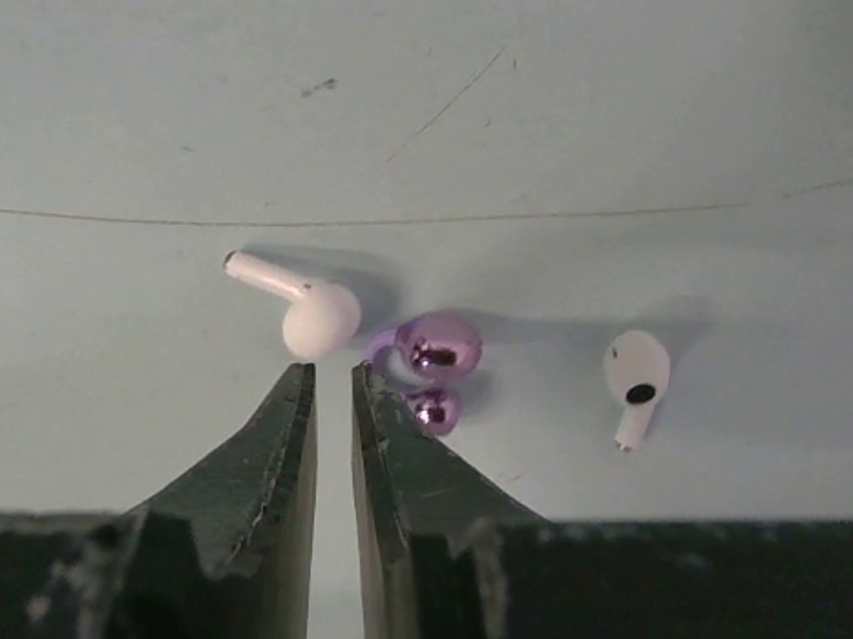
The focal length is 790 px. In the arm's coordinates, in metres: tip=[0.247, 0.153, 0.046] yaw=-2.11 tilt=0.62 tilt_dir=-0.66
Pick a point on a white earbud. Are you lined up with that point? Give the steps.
White earbud: at (638, 367)
Going straight down, the gripper lands at: (323, 341)
Error right in the picture ≈ 0.073 m
Error up in the picture ≈ -0.009 m
Picture right, in the arm's axes = (cos(yaw), sin(yaw)) = (cos(-2.11), sin(-2.11)) = (-0.513, -0.858)
Picture up, in the arm's axes = (-sin(yaw), cos(yaw)) = (0.858, -0.513)
Move = error right · picture right + error up · picture up = 0.073 · (-0.513, -0.858) + (-0.009) · (0.858, -0.513) = (-0.045, -0.058) m
New position = tip + move = (0.247, 0.153) + (-0.045, -0.058) = (0.202, 0.095) m
Distance to move = √((-0.045)² + (-0.058)²) = 0.073 m
Lined up (within 0.02 m)? 0.073 ≥ 0.02, so no
